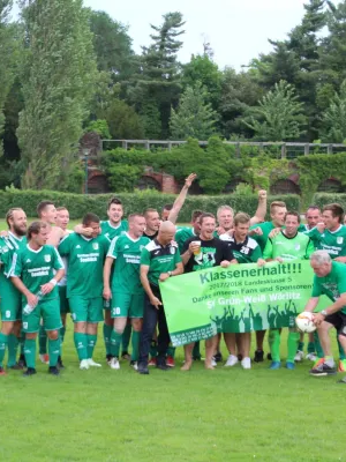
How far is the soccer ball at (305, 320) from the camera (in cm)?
943.8
